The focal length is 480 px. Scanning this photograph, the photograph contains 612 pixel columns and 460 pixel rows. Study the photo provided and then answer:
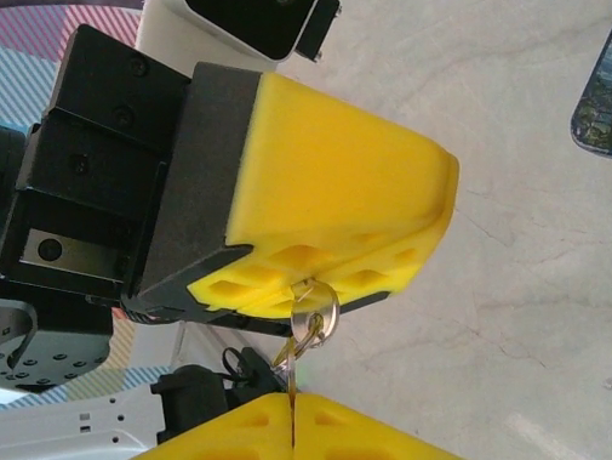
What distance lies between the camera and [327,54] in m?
0.547

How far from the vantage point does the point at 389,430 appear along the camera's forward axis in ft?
0.246

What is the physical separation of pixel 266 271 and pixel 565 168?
28.6 centimetres

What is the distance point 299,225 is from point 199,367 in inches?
16.81

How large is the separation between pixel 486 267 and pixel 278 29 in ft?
0.859

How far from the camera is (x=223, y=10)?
0.142 meters

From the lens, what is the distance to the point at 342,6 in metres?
0.537

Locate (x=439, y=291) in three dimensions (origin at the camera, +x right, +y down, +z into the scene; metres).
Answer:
(0.106, 0.050, 0.384)

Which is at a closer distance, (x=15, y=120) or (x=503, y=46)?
(x=503, y=46)

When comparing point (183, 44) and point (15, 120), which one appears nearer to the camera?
point (183, 44)

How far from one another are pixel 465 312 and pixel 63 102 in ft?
1.051

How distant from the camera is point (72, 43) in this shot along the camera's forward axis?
11.6 cm

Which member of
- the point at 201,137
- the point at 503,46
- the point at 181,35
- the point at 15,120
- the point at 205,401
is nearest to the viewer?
the point at 201,137

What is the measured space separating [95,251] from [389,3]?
1.441 feet

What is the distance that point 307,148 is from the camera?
0.282 feet

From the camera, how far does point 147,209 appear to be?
0.423 ft

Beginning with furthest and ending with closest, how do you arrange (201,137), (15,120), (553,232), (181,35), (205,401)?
(15,120), (205,401), (553,232), (181,35), (201,137)

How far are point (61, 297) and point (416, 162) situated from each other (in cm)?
18.8

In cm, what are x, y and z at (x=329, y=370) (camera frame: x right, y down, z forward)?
(2.3, 14.2, 47.8)

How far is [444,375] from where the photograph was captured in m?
0.370

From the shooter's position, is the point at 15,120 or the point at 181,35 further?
the point at 15,120

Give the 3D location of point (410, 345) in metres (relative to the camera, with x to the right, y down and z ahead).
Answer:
(0.087, 0.096, 0.399)

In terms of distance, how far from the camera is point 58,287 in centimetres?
12.3
